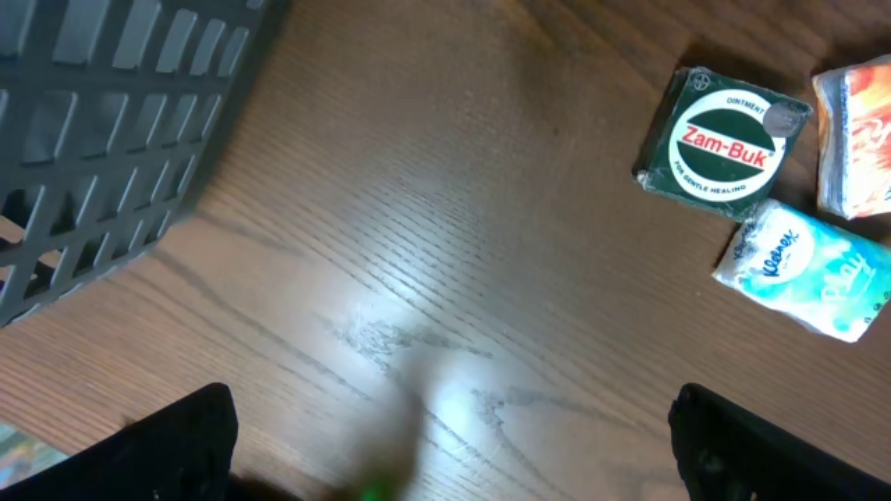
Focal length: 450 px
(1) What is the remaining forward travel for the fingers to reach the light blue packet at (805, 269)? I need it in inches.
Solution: The light blue packet at (805, 269) lies ahead of the gripper tips, along the gripper axis, by 5.3 inches.
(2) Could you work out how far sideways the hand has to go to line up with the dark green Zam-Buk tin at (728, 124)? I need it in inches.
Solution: Centering the tool tip on the dark green Zam-Buk tin at (728, 124) calls for a sideways translation of 5.6 inches right.
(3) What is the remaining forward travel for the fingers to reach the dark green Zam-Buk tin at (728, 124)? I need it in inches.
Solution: The along-axis distance from the fingertips to the dark green Zam-Buk tin at (728, 124) works out to 6.3 inches.
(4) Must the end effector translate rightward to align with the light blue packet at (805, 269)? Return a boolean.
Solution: true
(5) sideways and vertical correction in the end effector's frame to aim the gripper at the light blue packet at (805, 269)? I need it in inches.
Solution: Aligning the claw with the light blue packet at (805, 269) in the end effector's frame takes 7.3 inches right and 1.5 inches down.
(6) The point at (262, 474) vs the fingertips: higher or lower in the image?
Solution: The point at (262, 474) is lower in the image.
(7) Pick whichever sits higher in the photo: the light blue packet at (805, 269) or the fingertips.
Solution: In the photo, the light blue packet at (805, 269) appears higher than the fingertips.
